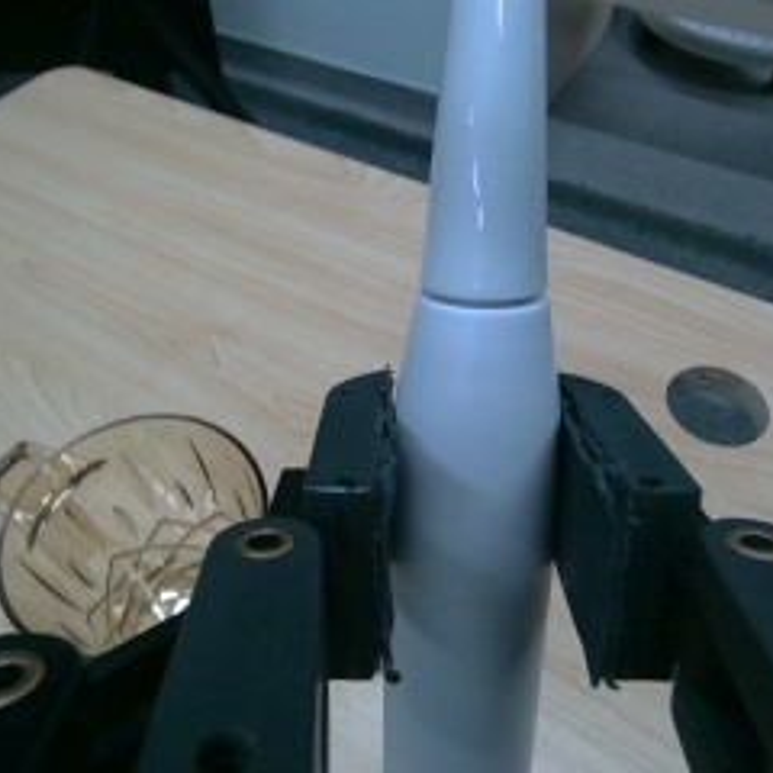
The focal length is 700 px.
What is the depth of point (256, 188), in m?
0.46
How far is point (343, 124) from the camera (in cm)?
158.1
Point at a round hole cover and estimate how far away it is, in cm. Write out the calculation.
Location: (713, 400)
Edges: (668, 407), (768, 407)
Size in pixels = 768 − 668 = 100 px
Actual size ≈ 5.0 cm
Distance = focal length × actual size ÷ size in pixels = 700 × 5.0 ÷ 100 = 35.0 cm
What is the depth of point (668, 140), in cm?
152.5
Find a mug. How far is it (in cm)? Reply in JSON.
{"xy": [124, 526], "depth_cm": 25.3}
